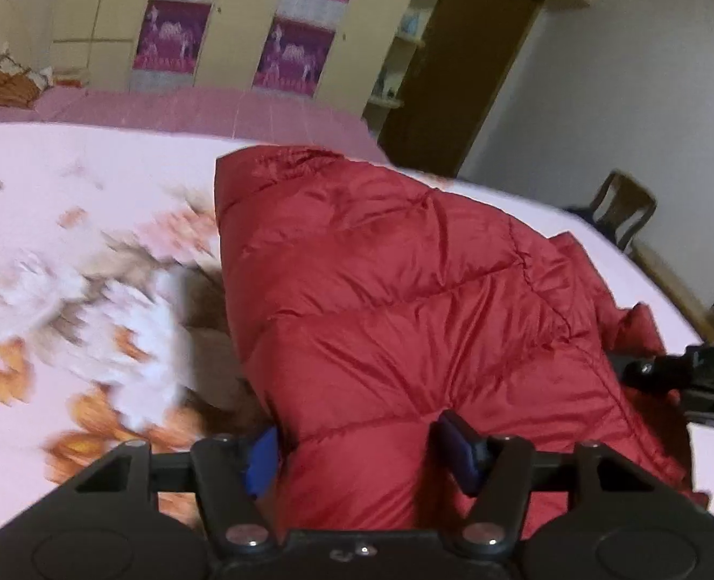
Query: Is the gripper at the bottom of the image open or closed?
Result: The gripper is open.
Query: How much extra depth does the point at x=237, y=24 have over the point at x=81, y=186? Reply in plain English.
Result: The extra depth of the point at x=237, y=24 over the point at x=81, y=186 is 146 centimetres.
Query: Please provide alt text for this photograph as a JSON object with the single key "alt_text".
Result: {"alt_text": "A red quilted garment lies on a floral-patterned surface in a room, with black gripper parts in the foreground."}
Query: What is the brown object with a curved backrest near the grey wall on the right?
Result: It is a chair.
